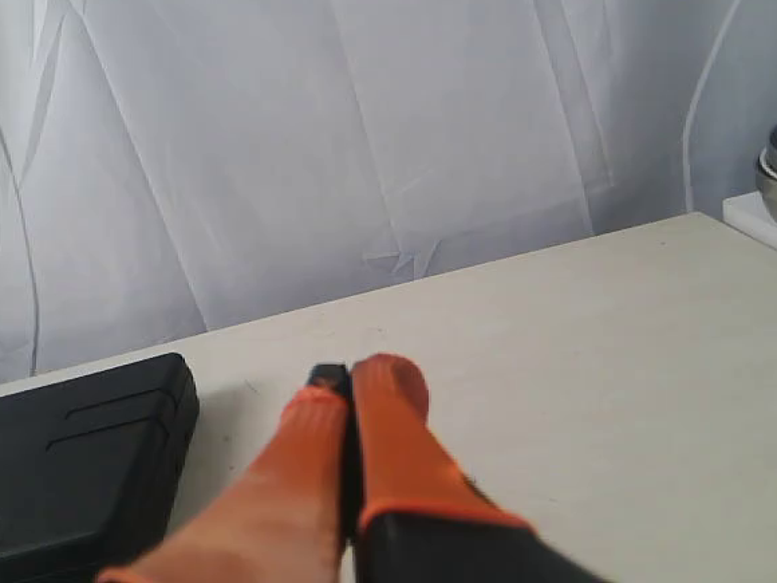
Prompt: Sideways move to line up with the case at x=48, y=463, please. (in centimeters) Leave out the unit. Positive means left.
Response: 20.2

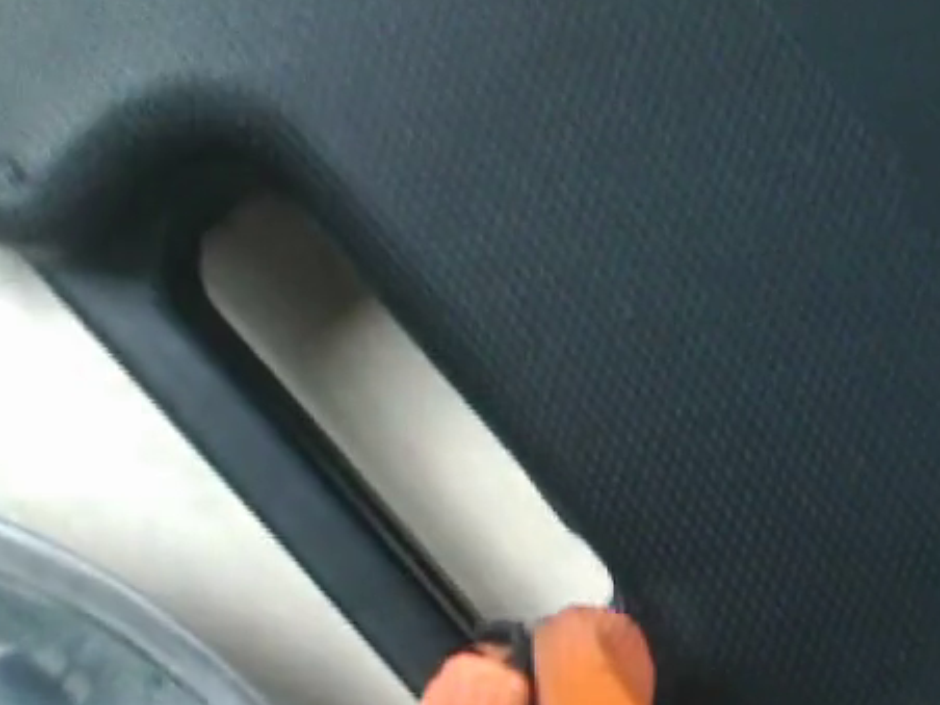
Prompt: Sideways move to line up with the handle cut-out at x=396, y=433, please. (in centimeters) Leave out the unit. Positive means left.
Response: 2.6

